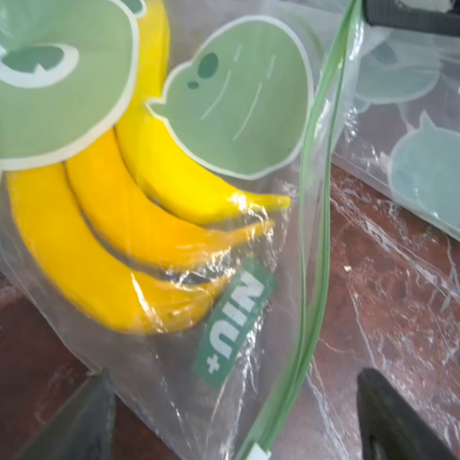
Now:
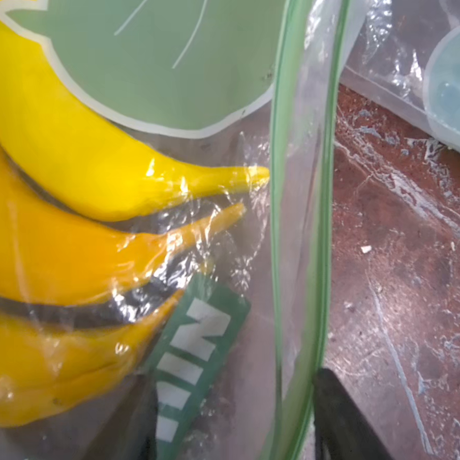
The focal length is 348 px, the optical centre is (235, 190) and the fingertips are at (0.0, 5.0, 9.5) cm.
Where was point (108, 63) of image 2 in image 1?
[197, 136]
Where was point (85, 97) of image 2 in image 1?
[188, 151]
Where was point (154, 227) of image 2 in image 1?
[224, 227]
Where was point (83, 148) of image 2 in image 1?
[187, 178]
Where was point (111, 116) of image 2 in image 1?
[201, 163]
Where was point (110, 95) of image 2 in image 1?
[201, 151]
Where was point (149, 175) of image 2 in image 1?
[223, 195]
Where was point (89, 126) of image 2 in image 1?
[190, 167]
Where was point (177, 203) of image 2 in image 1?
[238, 214]
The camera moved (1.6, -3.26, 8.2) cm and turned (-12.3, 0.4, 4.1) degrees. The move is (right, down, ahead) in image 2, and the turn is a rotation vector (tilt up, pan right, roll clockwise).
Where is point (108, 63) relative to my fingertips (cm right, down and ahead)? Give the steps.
Same point in image 1: (197, 136)
Lens distortion: small
Corrected for the turn = (197, 136) rotated by (12.3, -0.4, -4.1) degrees = (185, 59)
Parallax in x = 185 - 108 = 77 px
Pixels from centre = 185 - 235 = -50 px
Depth = (focal length × move right - pixels from centre × move ahead) / parallax = (348 × 1.6 - (-50) × 8.2) / 77 = (556.8 - (-410)) / 77 = 966.8 / 77 = 12.6 cm
Right of the camera ≈ -4.6 cm
Down from the camera ≈ -4.3 cm
From the fingertips = (right, down, depth) - fingertips = (-4.6, -4.3, 12.6) - (0.0, 5.0, 9.5) = (-4.6, -9.3, 3.1) cm
Is that point where the fingertips would close? no
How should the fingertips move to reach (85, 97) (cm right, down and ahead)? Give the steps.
Same point in image 1: (188, 151)
Lens distortion: small
Corrected for the turn = (188, 151) rotated by (12.3, -0.4, -4.1) degrees = (178, 76)
Parallax in x = 178 - 85 = 93 px
Pixels from centre = 178 - 235 = -57 px
Depth = (focal length × move right - pixels from centre × move ahead) / parallax = (348 × 1.6 - (-57) × 8.2) / 93 = (556.8 - (-467.4)) / 93 = 1024.2 / 93 = 11.0 cm
Right of the camera ≈ -4.7 cm
Down from the camera ≈ -2.7 cm
From the fingertips = (right, down, depth) - fingertips = (-4.7, -2.7, 11.0) - (0.0, 5.0, 9.5) = (-4.7, -7.7, 1.5) cm
Is that point where the fingertips would close? no
